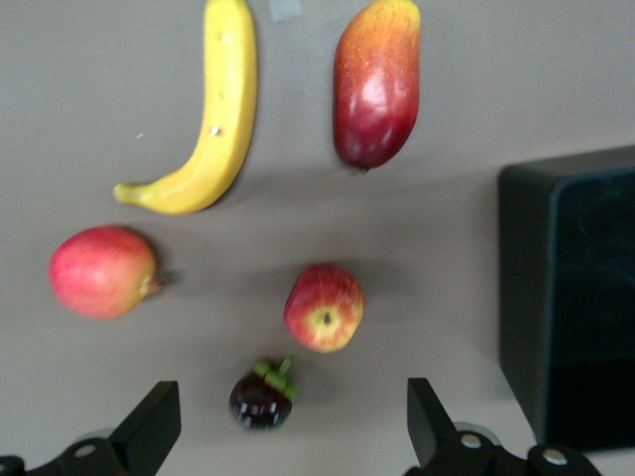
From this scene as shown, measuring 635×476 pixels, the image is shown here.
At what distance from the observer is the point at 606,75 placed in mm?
313

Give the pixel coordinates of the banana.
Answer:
[228,109]

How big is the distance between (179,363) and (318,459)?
7.78 inches

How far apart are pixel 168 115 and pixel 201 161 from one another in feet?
0.202

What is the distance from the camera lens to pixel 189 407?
1.387 ft

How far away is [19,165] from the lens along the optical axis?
33.9 centimetres

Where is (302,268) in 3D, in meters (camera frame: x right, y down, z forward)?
(-0.014, 0.029, 0.369)

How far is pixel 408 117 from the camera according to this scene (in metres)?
0.278

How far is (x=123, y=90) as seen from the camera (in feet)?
1.047

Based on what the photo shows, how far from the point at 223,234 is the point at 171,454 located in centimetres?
28.3

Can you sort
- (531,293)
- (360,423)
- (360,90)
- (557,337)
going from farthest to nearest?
(360,423) → (557,337) → (531,293) → (360,90)

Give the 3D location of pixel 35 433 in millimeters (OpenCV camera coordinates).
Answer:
(-321, 223, 436)

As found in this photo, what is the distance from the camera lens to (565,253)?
363mm

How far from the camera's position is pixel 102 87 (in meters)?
0.318

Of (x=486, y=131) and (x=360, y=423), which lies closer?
(x=486, y=131)

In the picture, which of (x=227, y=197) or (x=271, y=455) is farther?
(x=271, y=455)

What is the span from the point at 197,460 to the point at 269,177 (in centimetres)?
34.7

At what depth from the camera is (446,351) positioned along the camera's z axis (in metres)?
0.398

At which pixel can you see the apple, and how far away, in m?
(324, 307), 0.315 m
